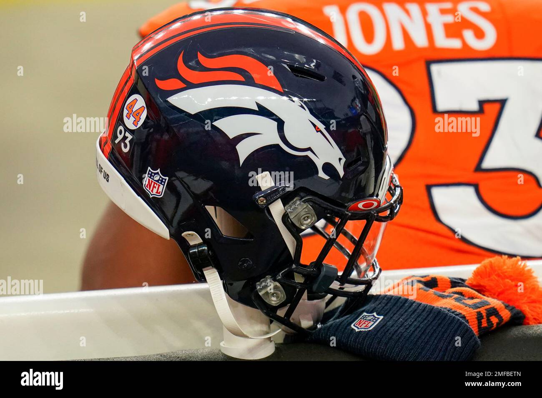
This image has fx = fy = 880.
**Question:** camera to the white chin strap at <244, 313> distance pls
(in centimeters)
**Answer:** About 95.4 centimetres from the camera.

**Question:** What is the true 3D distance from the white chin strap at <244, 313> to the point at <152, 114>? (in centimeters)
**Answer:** About 23.6 centimetres.

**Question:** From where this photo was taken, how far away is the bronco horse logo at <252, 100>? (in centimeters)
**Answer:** About 88.0 centimetres from the camera.

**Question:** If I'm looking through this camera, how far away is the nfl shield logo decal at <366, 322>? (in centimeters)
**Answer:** 95.5 centimetres or so.

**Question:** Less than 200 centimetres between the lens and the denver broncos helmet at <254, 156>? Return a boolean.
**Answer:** true

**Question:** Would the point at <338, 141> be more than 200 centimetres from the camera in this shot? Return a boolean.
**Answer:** false

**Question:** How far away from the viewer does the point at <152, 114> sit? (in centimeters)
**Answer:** About 89.3 centimetres from the camera.

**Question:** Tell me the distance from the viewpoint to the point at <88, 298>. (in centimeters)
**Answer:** It's roughly 101.5 centimetres from the lens.

